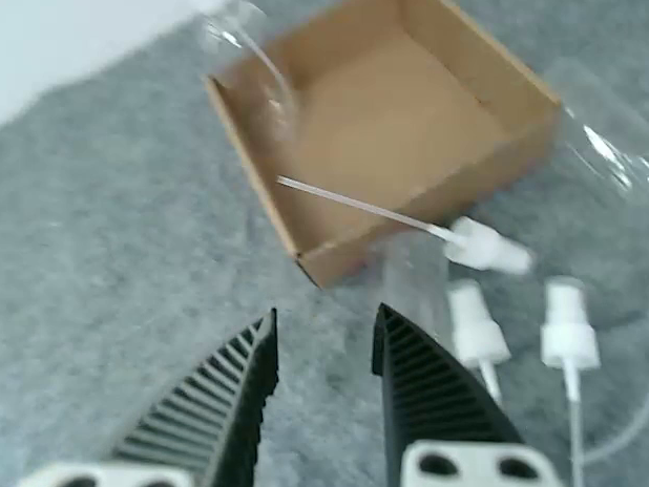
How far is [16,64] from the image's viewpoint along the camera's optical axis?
0.40 metres

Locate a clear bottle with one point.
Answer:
[415, 271]

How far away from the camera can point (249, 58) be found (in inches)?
12.27

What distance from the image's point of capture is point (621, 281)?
236mm

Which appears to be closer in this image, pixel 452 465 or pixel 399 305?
pixel 452 465

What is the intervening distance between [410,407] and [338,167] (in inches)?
9.25

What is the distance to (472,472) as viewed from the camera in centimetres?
7.1

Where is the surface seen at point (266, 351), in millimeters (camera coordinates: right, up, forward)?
(-14, -26, 115)

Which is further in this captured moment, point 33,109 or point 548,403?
point 33,109

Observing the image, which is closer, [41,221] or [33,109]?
[41,221]

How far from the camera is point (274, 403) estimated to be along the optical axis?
0.25 metres

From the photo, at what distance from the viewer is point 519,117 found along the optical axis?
0.27m

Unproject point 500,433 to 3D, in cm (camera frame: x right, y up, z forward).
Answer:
(3.1, -3.3, 8.3)

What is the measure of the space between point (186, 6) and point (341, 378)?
1.171 ft

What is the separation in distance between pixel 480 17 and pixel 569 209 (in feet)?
0.55

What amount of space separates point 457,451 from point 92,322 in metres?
0.29

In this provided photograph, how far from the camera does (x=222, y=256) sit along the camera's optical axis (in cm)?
30.6

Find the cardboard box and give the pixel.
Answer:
(411, 215)

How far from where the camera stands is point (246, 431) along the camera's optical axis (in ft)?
0.31
